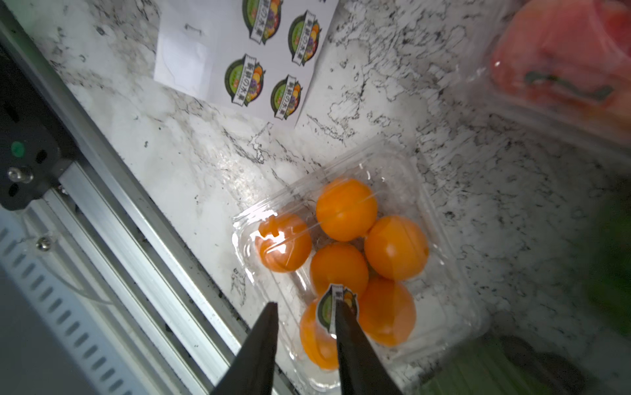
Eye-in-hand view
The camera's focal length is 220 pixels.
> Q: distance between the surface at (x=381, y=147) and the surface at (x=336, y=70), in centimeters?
About 5.2 centimeters
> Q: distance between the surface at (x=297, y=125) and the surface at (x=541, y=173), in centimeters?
About 14.7 centimeters
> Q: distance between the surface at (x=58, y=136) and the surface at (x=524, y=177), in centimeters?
About 30.5 centimeters
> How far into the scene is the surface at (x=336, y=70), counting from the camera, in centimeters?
About 13.7 centimeters
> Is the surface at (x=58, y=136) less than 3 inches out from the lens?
No
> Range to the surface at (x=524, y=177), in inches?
About 5.1 inches
